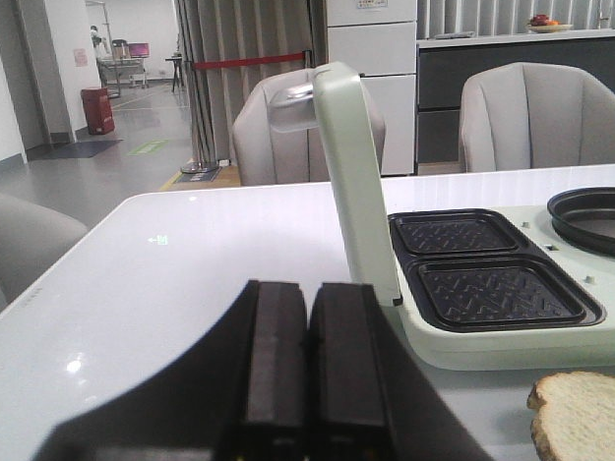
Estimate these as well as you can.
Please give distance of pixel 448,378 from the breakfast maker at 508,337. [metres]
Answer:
0.07 metres
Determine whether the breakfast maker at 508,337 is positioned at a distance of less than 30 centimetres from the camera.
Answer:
Nope
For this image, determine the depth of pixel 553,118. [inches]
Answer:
53 inches
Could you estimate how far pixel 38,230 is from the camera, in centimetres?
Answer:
72 centimetres
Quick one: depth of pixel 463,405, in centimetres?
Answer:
37 centimetres
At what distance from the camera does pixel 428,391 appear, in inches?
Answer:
3 inches
